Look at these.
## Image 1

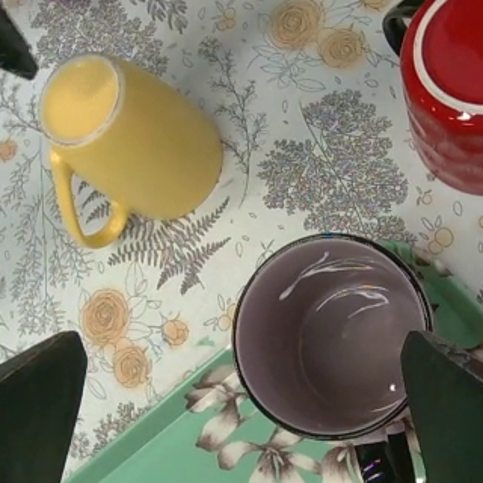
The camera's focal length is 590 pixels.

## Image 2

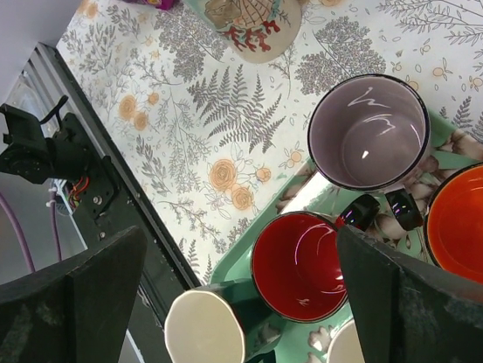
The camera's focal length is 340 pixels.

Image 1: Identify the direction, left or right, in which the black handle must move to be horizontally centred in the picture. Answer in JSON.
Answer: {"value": "left"}
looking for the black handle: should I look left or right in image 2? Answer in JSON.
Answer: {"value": "right"}
